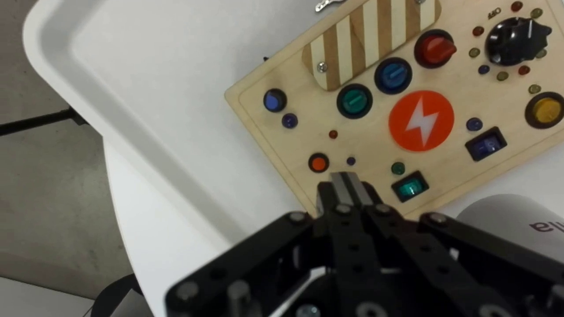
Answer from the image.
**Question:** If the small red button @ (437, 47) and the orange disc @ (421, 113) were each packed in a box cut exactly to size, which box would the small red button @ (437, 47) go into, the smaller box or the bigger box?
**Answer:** the smaller box

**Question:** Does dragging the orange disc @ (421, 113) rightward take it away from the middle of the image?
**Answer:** yes

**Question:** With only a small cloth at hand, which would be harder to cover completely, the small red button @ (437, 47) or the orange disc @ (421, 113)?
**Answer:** the orange disc

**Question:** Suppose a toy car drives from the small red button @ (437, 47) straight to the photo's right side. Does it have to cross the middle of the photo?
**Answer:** no

